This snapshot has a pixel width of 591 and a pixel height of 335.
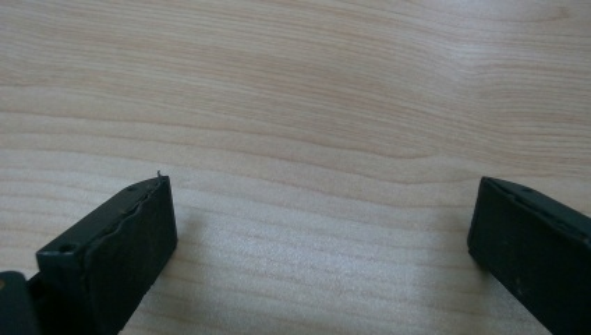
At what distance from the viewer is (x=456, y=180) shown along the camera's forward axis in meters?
0.11

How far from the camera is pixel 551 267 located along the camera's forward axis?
2.40 inches

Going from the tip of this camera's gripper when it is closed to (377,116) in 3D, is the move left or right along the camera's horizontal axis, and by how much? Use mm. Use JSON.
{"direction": "right", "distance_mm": 23}

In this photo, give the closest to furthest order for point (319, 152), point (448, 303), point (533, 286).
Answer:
1. point (533, 286)
2. point (448, 303)
3. point (319, 152)

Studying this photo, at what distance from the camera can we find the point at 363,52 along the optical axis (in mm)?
133

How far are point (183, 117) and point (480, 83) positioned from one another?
122 mm

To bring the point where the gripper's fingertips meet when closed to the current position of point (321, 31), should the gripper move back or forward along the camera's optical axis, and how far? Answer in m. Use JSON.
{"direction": "forward", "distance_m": 0.027}

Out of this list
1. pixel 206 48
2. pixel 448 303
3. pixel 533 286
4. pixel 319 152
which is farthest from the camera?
pixel 206 48

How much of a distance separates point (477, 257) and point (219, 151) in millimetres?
91

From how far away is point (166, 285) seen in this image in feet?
0.30

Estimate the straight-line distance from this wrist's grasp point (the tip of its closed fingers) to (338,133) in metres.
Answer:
0.02

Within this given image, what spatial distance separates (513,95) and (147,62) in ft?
0.51

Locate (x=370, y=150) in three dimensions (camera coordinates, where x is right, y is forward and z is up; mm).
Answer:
(27, 111, 6)

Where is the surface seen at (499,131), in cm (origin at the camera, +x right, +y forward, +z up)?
(7.8, 11.5, 1.3)

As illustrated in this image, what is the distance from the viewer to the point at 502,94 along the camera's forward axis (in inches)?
4.84

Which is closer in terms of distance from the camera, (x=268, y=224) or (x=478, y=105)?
(x=268, y=224)

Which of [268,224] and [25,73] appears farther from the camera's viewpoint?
[25,73]

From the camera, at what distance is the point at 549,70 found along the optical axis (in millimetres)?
129

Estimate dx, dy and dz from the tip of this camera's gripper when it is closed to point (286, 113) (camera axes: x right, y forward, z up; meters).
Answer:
(-0.012, 0.006, 0.027)

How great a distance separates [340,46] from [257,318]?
11.3 centimetres

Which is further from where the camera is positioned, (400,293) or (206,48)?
(206,48)

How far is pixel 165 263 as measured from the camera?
86 millimetres

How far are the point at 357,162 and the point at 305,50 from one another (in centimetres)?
5.8

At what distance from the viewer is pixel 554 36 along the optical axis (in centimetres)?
13.8

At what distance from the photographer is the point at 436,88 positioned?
124 mm

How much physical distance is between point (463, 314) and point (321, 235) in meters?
0.05

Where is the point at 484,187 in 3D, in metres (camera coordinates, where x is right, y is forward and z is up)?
(0.049, 0.078, -0.005)
